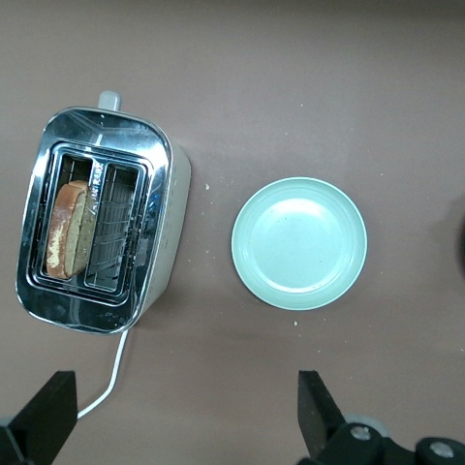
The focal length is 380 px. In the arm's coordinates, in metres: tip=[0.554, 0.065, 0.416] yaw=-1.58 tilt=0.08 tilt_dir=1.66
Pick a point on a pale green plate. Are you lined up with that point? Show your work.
Pale green plate: at (298, 241)
Where the gripper would land: (228, 250)
Error right in the image ≈ 0.107 m
Error up in the image ≈ 0.013 m
Image right, in the arm's axes = (cos(yaw), sin(yaw)) = (cos(-1.58), sin(-1.58)) = (-0.009, -1.000)
Image up, in the arm's axes = (-sin(yaw), cos(yaw)) = (1.000, -0.009)
Move = error right * image right + error up * image up = 0.107 * (-0.009, -1.000) + 0.013 * (1.000, -0.009) = (0.012, -0.107) m
New position = tip + move = (0.554, 0.065) + (0.012, -0.107) = (0.566, -0.042) m
Distance to move = sqrt(0.012^2 + (-0.107)^2) = 0.108 m
Lined up (within 0.02 m)? 0.108 >= 0.02, so no
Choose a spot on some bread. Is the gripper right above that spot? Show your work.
Bread: at (72, 220)
Where the gripper would land: (228, 250)
Error right in the image ≈ -0.148 m
Error up in the image ≈ 0.060 m
Image right, in the arm's axes = (cos(yaw), sin(yaw)) = (cos(-1.58), sin(-1.58)) = (-0.009, -1.000)
Image up, in the arm's axes = (-sin(yaw), cos(yaw)) = (1.000, -0.009)
Move = error right * image right + error up * image up = -0.148 * (-0.009, -1.000) + 0.060 * (1.000, -0.009) = (0.061, 0.147) m
New position = tip + move = (0.554, 0.065) + (0.061, 0.147) = (0.615, 0.212) m
Distance to move = sqrt(0.061^2 + 0.147^2) = 0.159 m
Lined up (within 0.02 m)? 0.159 >= 0.02, so no
